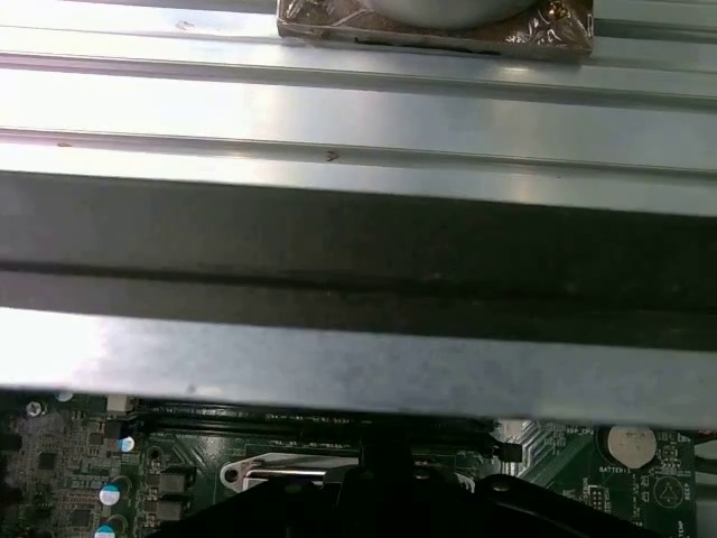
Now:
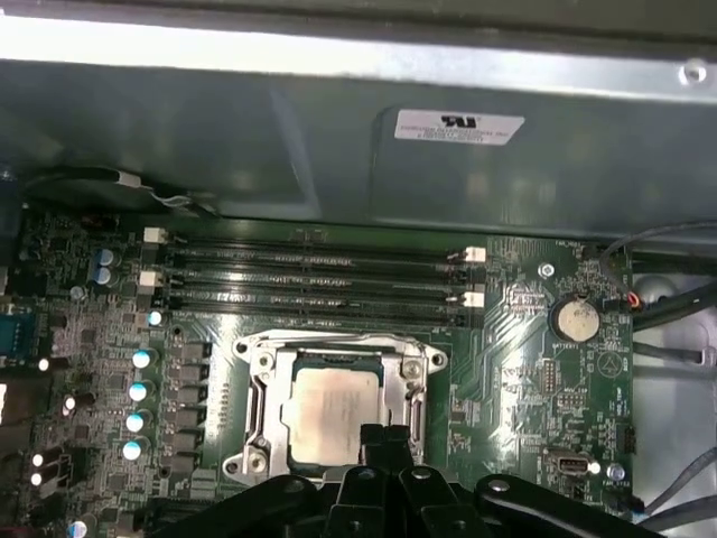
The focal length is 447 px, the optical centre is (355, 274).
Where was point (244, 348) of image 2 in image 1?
[234, 474]
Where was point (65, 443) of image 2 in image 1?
out of view
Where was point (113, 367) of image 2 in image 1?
[77, 498]
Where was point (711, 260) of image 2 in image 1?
out of view
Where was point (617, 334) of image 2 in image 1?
[676, 455]
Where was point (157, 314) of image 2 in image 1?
[129, 439]
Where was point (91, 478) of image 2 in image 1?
out of view
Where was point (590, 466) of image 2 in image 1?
out of view
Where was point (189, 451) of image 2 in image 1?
out of view
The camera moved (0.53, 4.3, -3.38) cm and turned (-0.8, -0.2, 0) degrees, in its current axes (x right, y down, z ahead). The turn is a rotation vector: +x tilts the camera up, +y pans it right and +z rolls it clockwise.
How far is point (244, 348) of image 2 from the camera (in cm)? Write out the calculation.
Match in image 1: (234, 474)
Lens distortion: small
With the camera's turn undone = (234, 474) rotated by (0.8, 0.2, 0) degrees = (236, 466)
Shift in y = 466 - 348 = 118 px
Pixels from centre = 466 - 274 = 192 px
Depth = (focal length × move down - pixels from centre × move ahead) / shift = (447 × 4.3 - 192 × (-3.38)) / 118 = (1922.1 - (-648.96)) / 118 = 2571.06 / 118 = 21.8 cm
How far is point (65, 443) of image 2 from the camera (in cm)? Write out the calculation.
Match in image 1: out of view, so can't triangulate
Depth ≈ 20.7 cm
